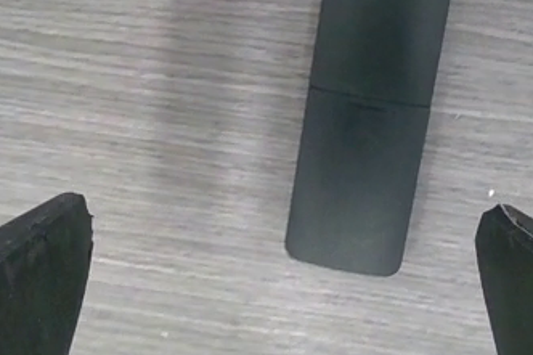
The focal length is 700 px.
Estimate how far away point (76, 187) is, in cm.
24.1
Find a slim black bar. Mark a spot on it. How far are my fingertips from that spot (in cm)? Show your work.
Where the fingertips would meet: at (281, 216), depth ~ 14.9 cm
Slim black bar: at (392, 23), depth ~ 21.2 cm
Forward = object depth - fingertip depth = 21.2 - 14.9 = 6.3 cm
Right of the fingertips ~ 3.3 cm
Down from the fingertips ~ -5.2 cm
Distance = sqrt(forward**2 + right**2 + down**2) = sqrt(6.3**2 + 3.3**2 + (-5.2)**2) = 8.8 cm
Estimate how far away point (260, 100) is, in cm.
22.9
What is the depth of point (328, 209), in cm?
22.3
